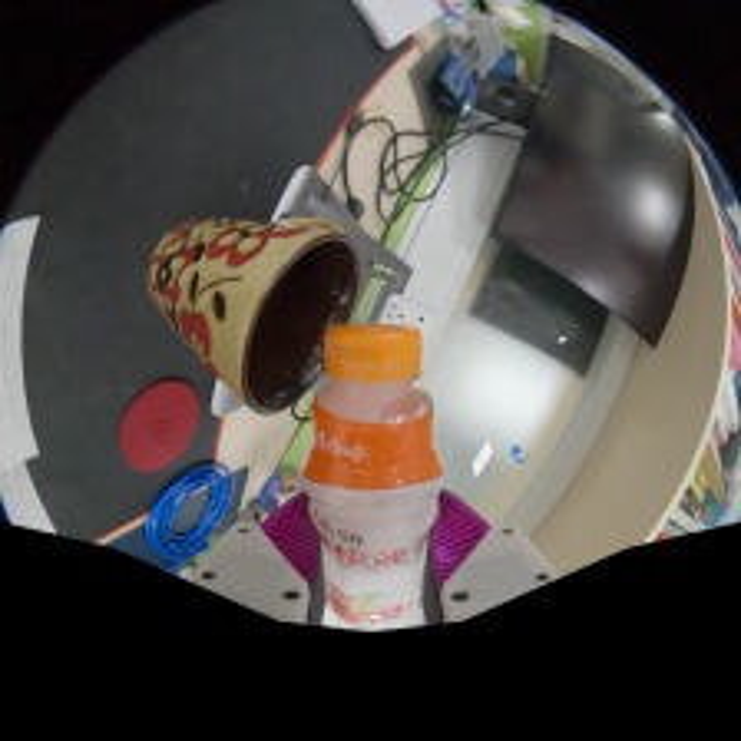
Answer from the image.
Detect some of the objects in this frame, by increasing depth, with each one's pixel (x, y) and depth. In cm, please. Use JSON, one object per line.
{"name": "floral ceramic cup", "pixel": [256, 302], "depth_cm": 8.4}
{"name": "red round coaster", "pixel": [160, 421], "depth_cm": 17.3}
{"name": "blue coiled cable", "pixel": [173, 547], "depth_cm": 22.7}
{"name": "black cable", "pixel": [388, 180], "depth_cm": 33.1}
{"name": "white power strip", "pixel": [398, 309], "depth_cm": 41.4}

